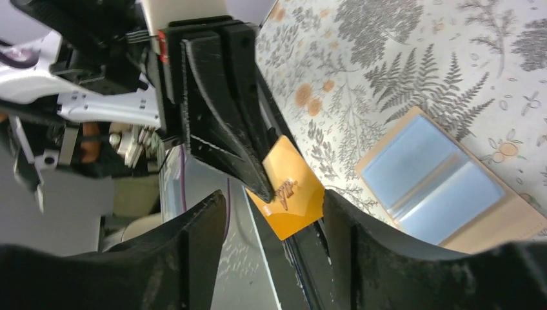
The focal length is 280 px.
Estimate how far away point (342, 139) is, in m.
0.388
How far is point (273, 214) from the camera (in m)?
0.206
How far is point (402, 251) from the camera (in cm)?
6.3
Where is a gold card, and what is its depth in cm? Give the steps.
Location: (293, 210)
Edge pixels: (263, 160), (309, 224)
Apparent size = √((309 − 263)² + (224 − 160)²) = 79 px
Physical size ≈ 5.4 cm
Depth = focal length × physical size ÷ apparent size = 280 × 5.4 ÷ 79 = 19.1 cm
